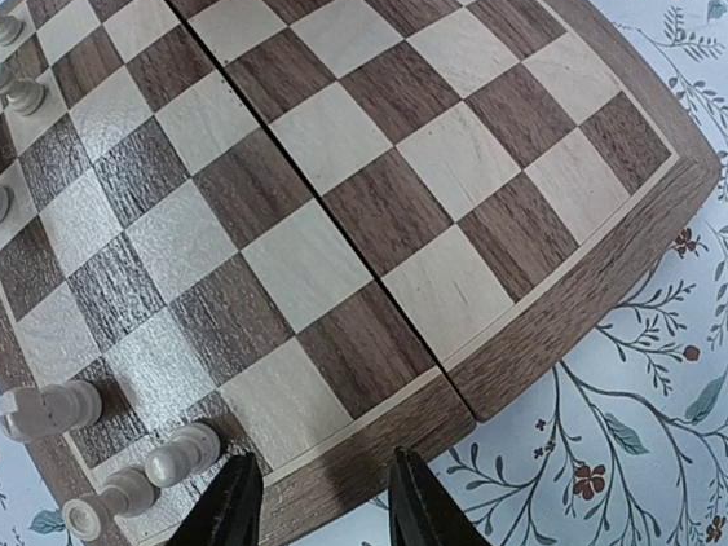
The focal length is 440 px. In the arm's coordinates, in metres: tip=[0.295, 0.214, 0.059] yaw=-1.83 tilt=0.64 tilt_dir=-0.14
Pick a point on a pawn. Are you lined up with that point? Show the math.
Pawn: at (25, 93)
Where the gripper would land if lowered vertically: (330, 443)
Gap right in the picture ≈ -0.121 m
Gap up in the picture ≈ 0.126 m
Picture right, in the arm's axes = (cos(yaw), sin(yaw)) = (cos(-1.83), sin(-1.83)) = (-0.256, -0.967)
Picture up, in the arm's axes = (-sin(yaw), cos(yaw)) = (0.967, -0.256)
Move = gap right × picture right + gap up × picture up = -0.121 × (-0.256, -0.967) + 0.126 × (0.967, -0.256) = (0.153, 0.085) m
Target = tip + move = (0.295, 0.214) + (0.153, 0.085) = (0.448, 0.299) m
Length of the move = √(0.153² + 0.085²) = 0.175 m
Lined up (within 0.02 m)? 0.175 ≥ 0.02, so no
